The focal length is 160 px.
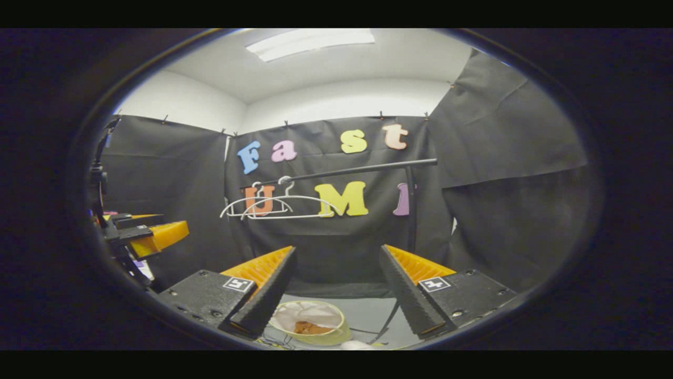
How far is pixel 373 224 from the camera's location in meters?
1.117

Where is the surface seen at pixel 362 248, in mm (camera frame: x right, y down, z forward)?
(196, 398, 1166)

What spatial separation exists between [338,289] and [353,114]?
1.793m

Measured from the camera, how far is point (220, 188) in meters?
0.993

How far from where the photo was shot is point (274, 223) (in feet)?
4.066

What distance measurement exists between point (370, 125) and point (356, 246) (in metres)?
1.063

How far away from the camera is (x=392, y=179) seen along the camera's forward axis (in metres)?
1.078

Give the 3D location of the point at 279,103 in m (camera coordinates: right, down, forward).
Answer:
(-0.677, -1.331, 1.421)

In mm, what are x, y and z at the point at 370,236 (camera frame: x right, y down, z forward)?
(252, 285, 1144)

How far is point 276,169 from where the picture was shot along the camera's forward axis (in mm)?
1190

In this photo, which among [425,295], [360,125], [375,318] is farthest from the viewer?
[360,125]

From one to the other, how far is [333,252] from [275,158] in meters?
0.971

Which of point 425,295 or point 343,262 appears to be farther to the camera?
point 343,262

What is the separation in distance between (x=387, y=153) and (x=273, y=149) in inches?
35.45

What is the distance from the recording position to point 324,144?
1129 mm

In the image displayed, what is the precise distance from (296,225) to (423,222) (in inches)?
38.57

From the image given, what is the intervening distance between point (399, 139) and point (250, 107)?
6.457ft

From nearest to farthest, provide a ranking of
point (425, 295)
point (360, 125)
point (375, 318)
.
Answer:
point (425, 295) → point (375, 318) → point (360, 125)

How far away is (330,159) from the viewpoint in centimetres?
112.8

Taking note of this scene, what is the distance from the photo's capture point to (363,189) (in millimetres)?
1111

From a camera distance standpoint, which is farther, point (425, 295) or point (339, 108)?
point (339, 108)

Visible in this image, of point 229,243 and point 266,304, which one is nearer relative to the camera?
point 266,304

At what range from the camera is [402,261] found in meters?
0.116
